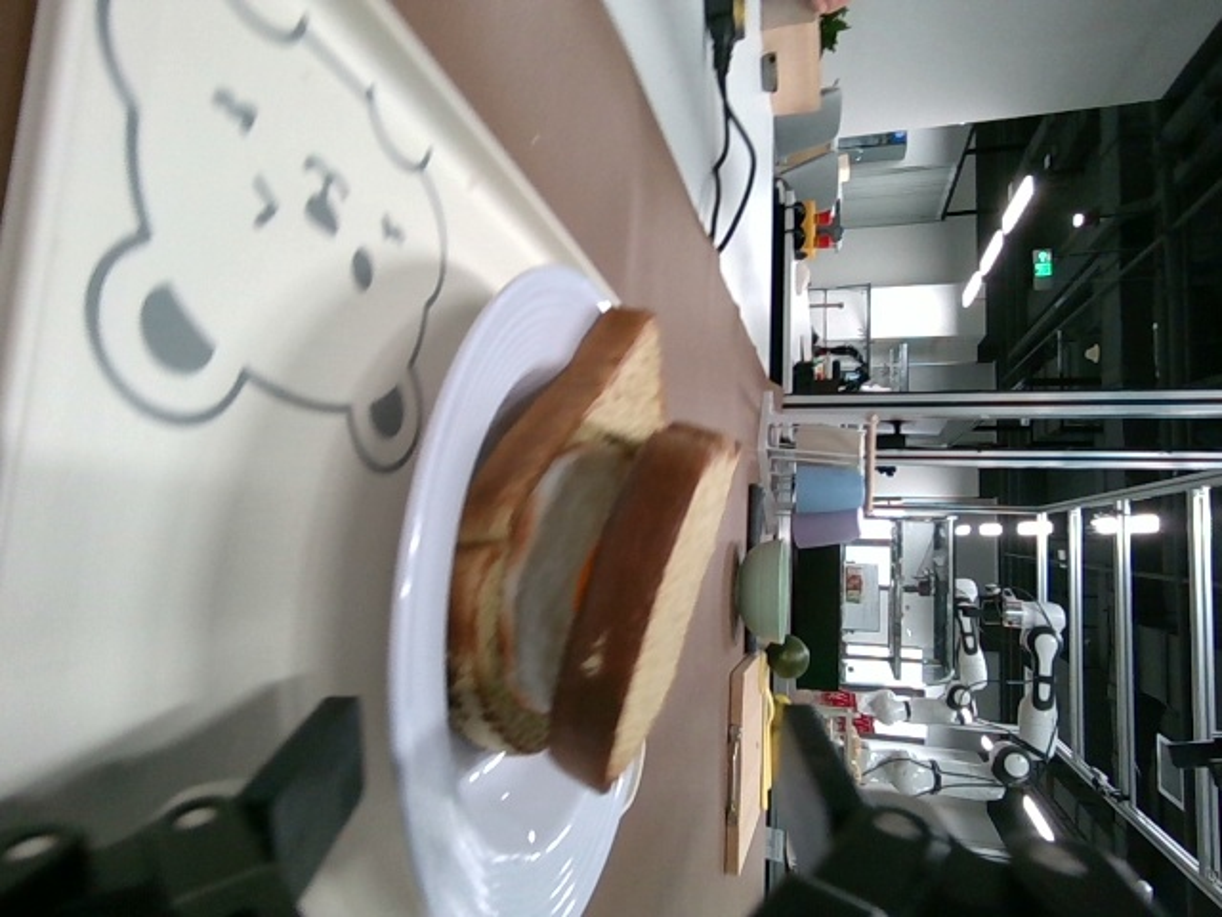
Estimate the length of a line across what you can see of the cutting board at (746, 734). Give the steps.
True span ≈ 27.7 cm
Edges: (742, 870), (749, 656)
Span in pixels = √((749 - 742)² + (870 - 656)²) = 214 px
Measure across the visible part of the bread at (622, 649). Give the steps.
True span ≈ 10.2 cm
Edges: (582, 781), (691, 427)
Span in pixels = √((691 - 582)² + (781 - 427)²) = 370 px
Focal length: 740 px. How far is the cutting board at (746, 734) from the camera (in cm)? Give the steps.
Depth = focal length · true span / span in pixels = 740 · 27.7 / 214 = 95.8 cm
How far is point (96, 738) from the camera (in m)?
0.124
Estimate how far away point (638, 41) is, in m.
0.486
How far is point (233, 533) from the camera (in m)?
0.153
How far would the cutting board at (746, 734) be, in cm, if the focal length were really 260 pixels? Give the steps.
Depth = focal length · true span / span in pixels = 260 · 27.7 / 214 = 33.7 cm
